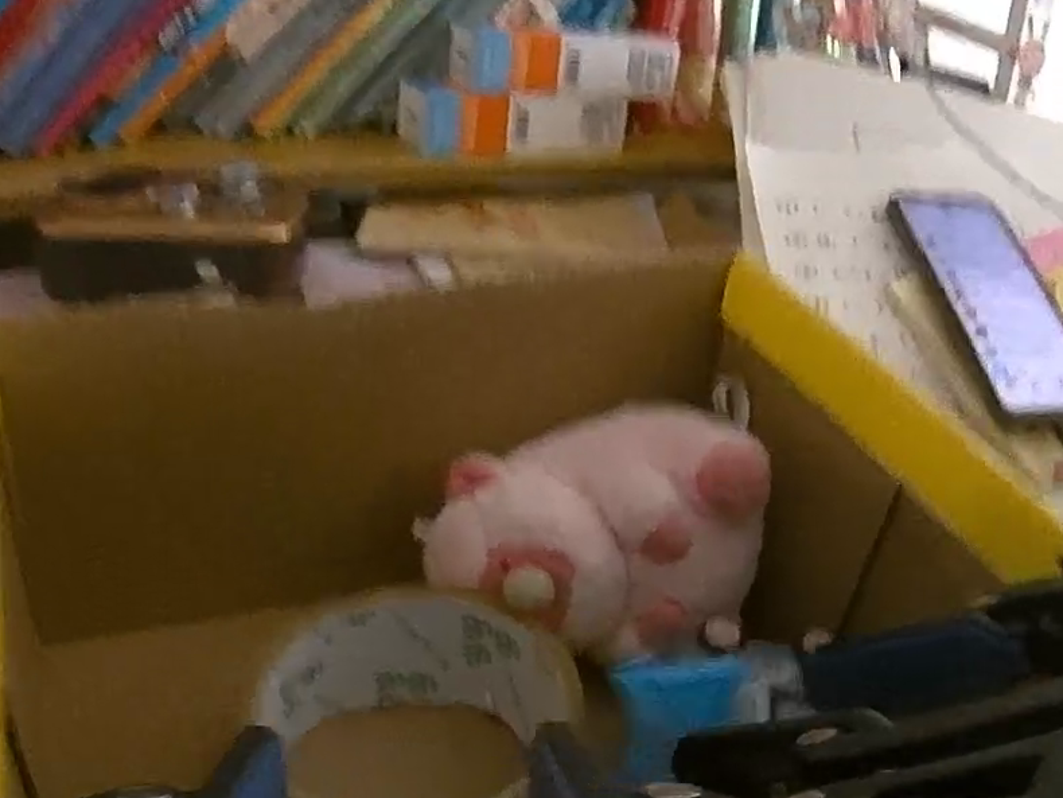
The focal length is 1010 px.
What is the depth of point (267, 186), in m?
0.499
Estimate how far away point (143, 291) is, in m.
0.476
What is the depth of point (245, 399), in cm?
27.8
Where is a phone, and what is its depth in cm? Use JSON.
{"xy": [1038, 376], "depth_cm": 42.6}
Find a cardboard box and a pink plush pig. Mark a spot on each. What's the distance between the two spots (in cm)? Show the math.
Cardboard box: pixel (537, 59), depth: about 59.3 cm
Pink plush pig: pixel (619, 533), depth: about 28.3 cm
Gap in the image plane: about 29.1 cm
Depth gap = 59.3 - 28.3 = 31.0 cm
Straight-line distance = sqrt(gap in the image plane^2 + depth gap^2) = sqrt(29.1^2 + 31.0^2) = 42.5 cm
